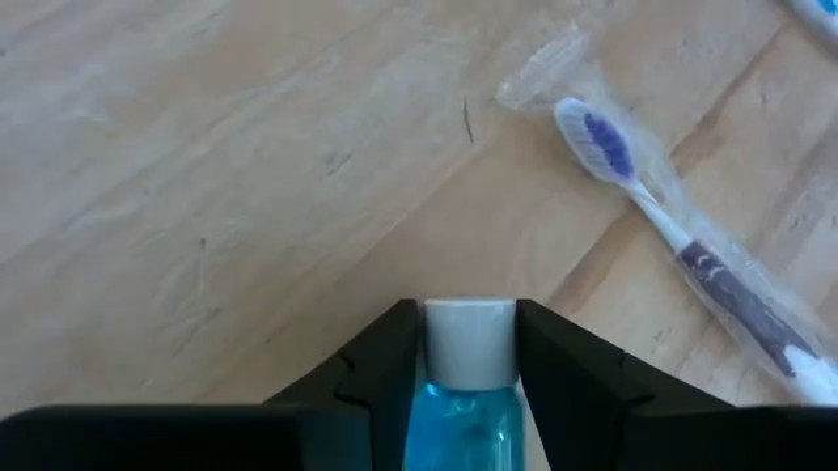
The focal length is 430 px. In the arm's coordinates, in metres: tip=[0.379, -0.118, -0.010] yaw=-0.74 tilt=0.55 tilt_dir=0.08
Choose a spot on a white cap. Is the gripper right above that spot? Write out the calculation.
White cap: at (470, 343)
Where the gripper would land: (461, 313)
Offset right in the image ≈ -0.007 m (measured in the arm's xy plane; from this camera angle, the point appears right of the landing spot)
Offset up in the image ≈ -0.004 m
Image right, in the arm's axes = (cos(yaw), sin(yaw)) = (cos(-0.74), sin(-0.74)) = (0.738, -0.674)
Image up, in the arm's axes = (-sin(yaw), cos(yaw)) = (0.674, 0.738)
Move = offset right · image right + offset up · image up = -0.007 · (0.738, -0.674) + (-0.004) · (0.674, 0.738) = (-0.008, 0.002) m
New position = tip + move = (0.379, -0.118) + (-0.008, 0.002) = (0.371, -0.116) m
Distance to move = √((-0.008)² + 0.002²) = 0.008 m
Lined up (within 0.02 m)? 0.008 < 0.02, so yes
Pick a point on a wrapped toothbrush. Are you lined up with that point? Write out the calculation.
Wrapped toothbrush: at (694, 249)
Where the gripper would land: (461, 313)
Offset right in the image ≈ 0.074 m
Offset up in the image ≈ 0.017 m
Image right, in the arm's axes = (cos(yaw), sin(yaw)) = (cos(-0.74), sin(-0.74)) = (0.738, -0.674)
Image up, in the arm's axes = (-sin(yaw), cos(yaw)) = (0.674, 0.738)
Move = offset right · image right + offset up · image up = 0.074 · (0.738, -0.674) + 0.017 · (0.674, 0.738) = (0.066, -0.037) m
New position = tip + move = (0.379, -0.118) + (0.066, -0.037) = (0.445, -0.155) m
Distance to move = √(0.066² + (-0.037)²) = 0.076 m
Lined up (within 0.02 m)? 0.076 ≥ 0.02, so no
